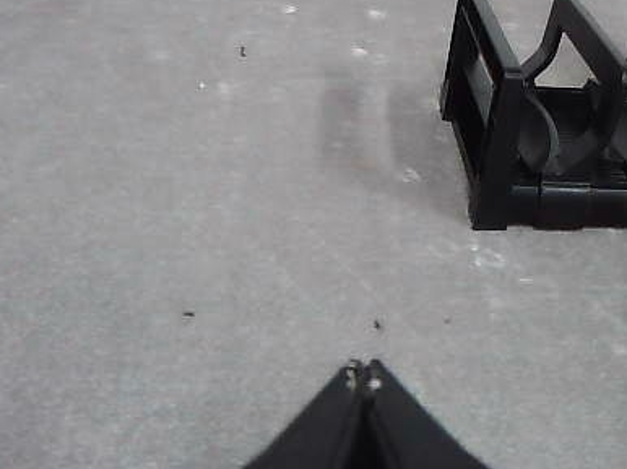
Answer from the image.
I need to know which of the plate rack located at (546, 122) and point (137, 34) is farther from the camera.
point (137, 34)

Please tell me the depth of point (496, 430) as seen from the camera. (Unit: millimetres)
243 millimetres

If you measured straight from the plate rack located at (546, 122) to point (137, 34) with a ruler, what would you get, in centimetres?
27 centimetres

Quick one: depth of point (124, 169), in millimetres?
358 millimetres

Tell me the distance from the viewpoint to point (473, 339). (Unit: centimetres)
28 centimetres

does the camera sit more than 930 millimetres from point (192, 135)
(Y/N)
N

